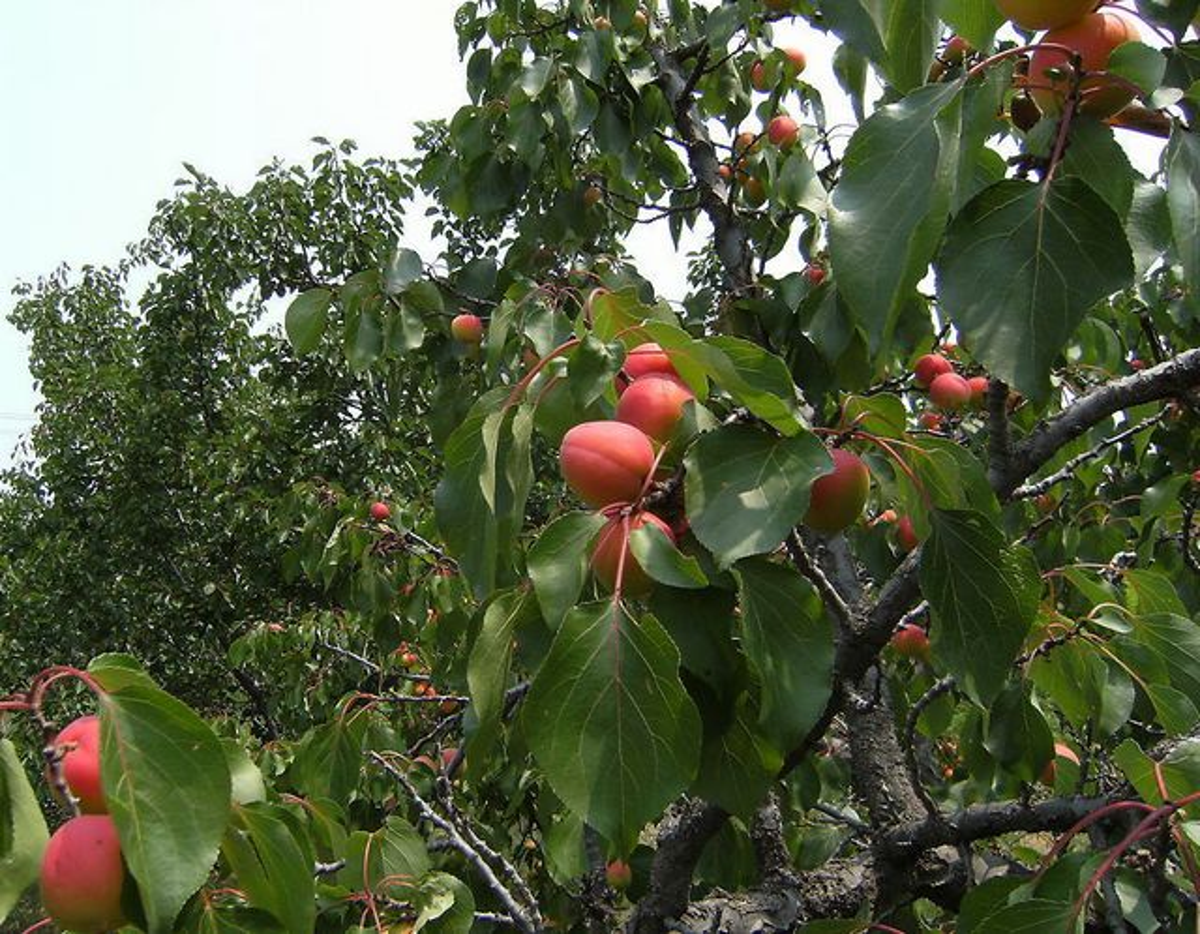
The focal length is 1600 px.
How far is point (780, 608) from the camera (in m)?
0.66
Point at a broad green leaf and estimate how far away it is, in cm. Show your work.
Pixel: (889, 207)
Edges: (872, 344), (917, 90)
Apparent size = sqrt((917 - 872)**2 + (344 - 90)**2) = 258 px
Physical size ~ 9.5 cm
Distance = focal length * physical size / apparent size = 1600 * 9.5 / 258 = 58.9 cm
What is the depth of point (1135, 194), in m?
0.66
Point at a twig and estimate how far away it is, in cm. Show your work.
Pixel: (818, 578)
Edges: (788, 535), (850, 623)
Apparent size = sqrt((850 - 788)**2 + (623 - 535)**2) = 108 px
Physical size ~ 5.1 cm
Distance = focal length * physical size / apparent size = 1600 * 5.1 / 108 = 75.6 cm
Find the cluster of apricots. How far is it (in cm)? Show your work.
Pixel: (627, 462)
Edges: (604, 584), (647, 344)
Apparent size = sqrt((647 - 604)**2 + (584 - 344)**2) = 244 px
Physical size ~ 10.6 cm
Distance = focal length * physical size / apparent size = 1600 * 10.6 / 244 = 69.5 cm
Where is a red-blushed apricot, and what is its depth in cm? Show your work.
Pixel: (1092, 59)
Edges: (1041, 107), (1125, 17)
Apparent size = sqrt((1125 - 1041)**2 + (107 - 17)**2) = 123 px
Physical size ~ 4.9 cm
Distance = focal length * physical size / apparent size = 1600 * 4.9 / 123 = 63.7 cm
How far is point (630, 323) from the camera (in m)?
0.78
